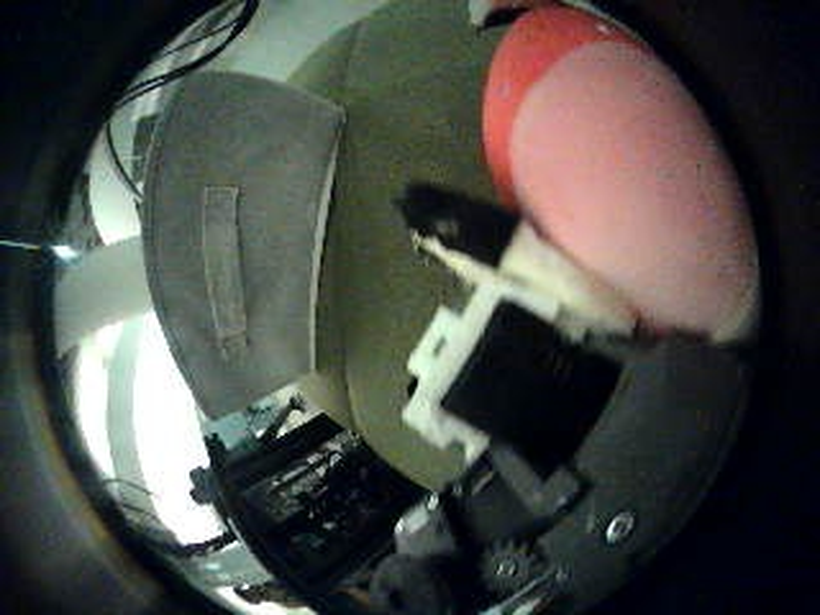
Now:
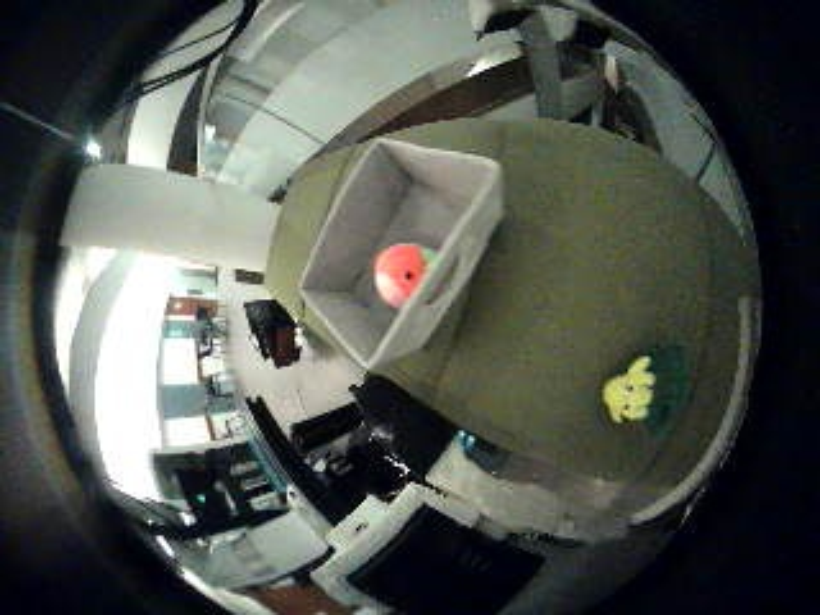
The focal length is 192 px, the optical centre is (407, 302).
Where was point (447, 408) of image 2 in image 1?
[373, 448]
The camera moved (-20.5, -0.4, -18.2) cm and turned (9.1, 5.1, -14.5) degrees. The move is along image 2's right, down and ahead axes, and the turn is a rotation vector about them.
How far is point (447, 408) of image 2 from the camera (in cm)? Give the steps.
Same point in image 1: (373, 448)
Lens distortion: too large to triangulate
Depth ≈ 37.2 cm
